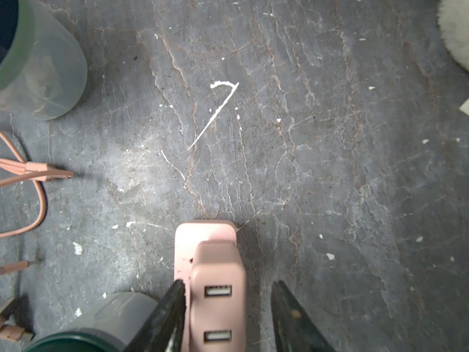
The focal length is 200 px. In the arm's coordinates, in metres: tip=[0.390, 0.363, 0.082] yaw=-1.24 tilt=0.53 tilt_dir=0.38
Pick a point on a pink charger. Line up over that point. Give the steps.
Pink charger: pixel (217, 305)
Going straight down, the gripper lands at: (232, 288)
Error right in the image ≈ -0.006 m
Error up in the image ≈ 0.000 m
Image right, in the arm's axes = (cos(yaw), sin(yaw)) = (cos(-1.24), sin(-1.24)) = (0.325, -0.946)
Image up, in the arm's axes = (-sin(yaw), cos(yaw)) = (0.946, 0.325)
Move = error right * image right + error up * image up = -0.006 * (0.325, -0.946) + 0.000 * (0.946, 0.325) = (-0.002, 0.006) m
Goal = tip + move = (0.390, 0.363) + (-0.002, 0.006) = (0.388, 0.369) m
Length of the move = sqrt((-0.002)^2 + 0.006^2) = 0.006 m
Lined up before the move (within 0.02 m)? 0.006 < 0.02, so yes
